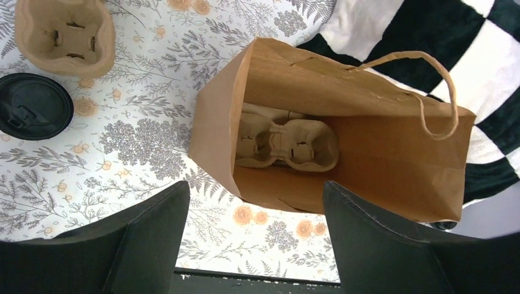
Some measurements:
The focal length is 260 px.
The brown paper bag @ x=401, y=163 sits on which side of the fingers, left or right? right
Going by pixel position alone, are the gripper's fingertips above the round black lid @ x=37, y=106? no
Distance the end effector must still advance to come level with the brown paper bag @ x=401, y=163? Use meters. approx. 0.127 m
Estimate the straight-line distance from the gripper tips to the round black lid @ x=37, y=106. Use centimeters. approx. 39.7 cm
